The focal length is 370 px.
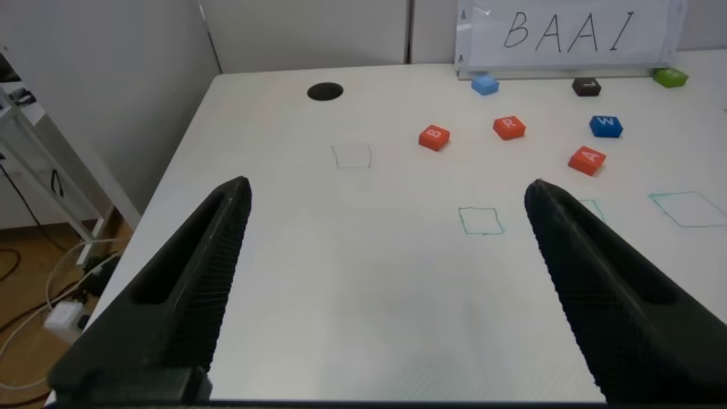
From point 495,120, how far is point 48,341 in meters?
1.41

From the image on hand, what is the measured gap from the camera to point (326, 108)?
1.834 ft

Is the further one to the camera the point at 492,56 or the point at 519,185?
the point at 492,56

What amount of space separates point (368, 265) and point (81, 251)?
1.45 m

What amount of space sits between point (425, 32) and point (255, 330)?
531 mm

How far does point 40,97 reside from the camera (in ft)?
1.24

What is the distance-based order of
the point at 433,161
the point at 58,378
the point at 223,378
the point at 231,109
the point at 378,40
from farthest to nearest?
the point at 378,40 > the point at 231,109 > the point at 433,161 > the point at 223,378 > the point at 58,378

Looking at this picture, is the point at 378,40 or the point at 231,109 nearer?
the point at 231,109

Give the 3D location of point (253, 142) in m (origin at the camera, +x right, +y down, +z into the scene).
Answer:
(-0.142, -0.084, 0.506)

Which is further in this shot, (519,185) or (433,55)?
(433,55)

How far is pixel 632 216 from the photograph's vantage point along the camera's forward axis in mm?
389

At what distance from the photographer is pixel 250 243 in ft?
1.25

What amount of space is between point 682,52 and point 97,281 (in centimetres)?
160.8

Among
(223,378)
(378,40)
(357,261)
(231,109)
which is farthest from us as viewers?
(378,40)

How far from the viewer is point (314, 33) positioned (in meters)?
0.62

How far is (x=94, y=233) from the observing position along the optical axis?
1.33 m

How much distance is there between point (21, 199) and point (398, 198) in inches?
57.23

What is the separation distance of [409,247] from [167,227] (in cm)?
26.4

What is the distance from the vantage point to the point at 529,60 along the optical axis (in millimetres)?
585

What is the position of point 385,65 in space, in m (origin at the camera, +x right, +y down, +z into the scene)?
(0.051, -0.244, 0.648)

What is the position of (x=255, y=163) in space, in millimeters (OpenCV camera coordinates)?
(-131, -52, 475)

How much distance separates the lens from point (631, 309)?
0.242 feet

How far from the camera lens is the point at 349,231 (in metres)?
0.39
